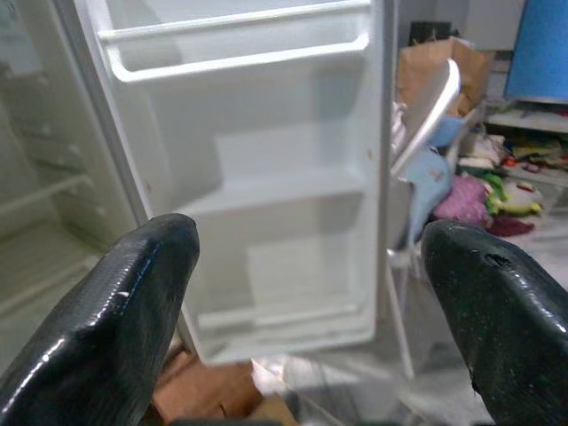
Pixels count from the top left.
Input: Is the point at 137,116 more than 91 cm from where the picture was taken? Yes or no?
Output: no
Input: Camera distance of the door shelves at 240,53? Roughly is fine.
Output: roughly 47 cm
Input: The point at 177,138 from the door shelves at 240,53, distance? Roughly is fine.
Output: roughly 17 cm
Input: Find the distance between the point at 114,277 and the camera. Roughly is fine.
Output: roughly 6 cm
